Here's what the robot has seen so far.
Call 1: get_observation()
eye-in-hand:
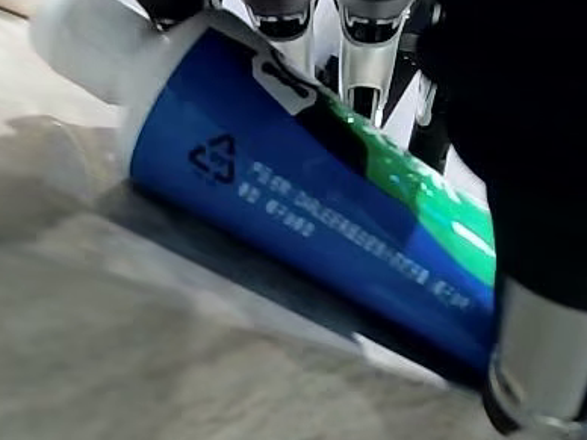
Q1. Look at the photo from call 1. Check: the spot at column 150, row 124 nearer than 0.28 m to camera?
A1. Yes.

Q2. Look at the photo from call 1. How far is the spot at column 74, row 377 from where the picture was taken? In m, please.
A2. 0.069 m.

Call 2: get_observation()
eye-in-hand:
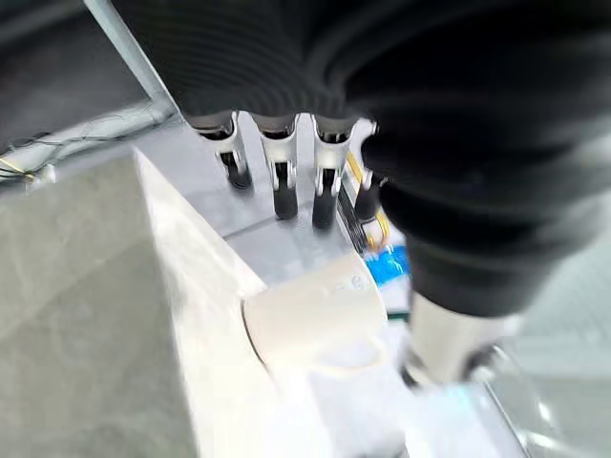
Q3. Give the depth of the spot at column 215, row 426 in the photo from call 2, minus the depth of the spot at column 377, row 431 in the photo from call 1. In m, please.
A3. 0.057 m.

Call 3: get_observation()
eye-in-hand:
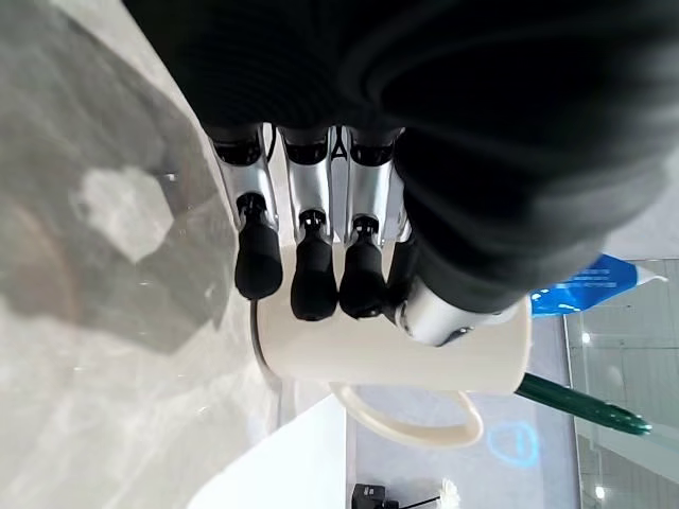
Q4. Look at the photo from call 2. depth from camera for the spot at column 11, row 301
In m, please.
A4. 0.172 m.

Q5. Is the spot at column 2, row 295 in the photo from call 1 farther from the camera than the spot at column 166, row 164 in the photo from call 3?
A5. No.

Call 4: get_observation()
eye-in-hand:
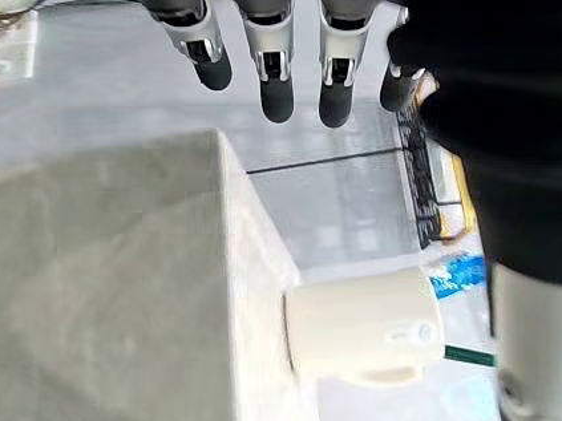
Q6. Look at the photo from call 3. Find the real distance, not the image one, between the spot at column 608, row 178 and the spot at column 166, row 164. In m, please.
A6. 0.141 m.

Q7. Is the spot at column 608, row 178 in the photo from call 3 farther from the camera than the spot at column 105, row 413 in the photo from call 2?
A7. No.

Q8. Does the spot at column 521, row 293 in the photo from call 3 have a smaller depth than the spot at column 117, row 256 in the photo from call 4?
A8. Yes.

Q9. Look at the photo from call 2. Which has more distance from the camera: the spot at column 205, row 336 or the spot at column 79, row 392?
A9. The spot at column 205, row 336.

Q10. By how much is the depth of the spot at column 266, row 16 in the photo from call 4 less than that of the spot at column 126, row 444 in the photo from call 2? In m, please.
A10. 0.021 m.

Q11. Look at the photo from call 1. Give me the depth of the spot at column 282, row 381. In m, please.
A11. 0.102 m.

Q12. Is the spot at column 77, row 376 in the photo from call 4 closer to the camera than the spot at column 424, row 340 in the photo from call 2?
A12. No.

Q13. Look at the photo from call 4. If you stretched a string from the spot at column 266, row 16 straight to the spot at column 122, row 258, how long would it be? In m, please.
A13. 0.128 m.

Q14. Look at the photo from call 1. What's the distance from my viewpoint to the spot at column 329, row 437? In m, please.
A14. 0.090 m.

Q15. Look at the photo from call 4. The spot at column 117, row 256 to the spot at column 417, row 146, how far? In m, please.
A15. 0.564 m.

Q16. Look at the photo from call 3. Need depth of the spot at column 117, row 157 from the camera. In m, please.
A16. 0.110 m.

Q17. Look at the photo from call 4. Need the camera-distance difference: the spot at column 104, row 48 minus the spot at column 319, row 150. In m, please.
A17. 0.112 m.

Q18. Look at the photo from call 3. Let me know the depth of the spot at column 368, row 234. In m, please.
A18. 0.148 m.

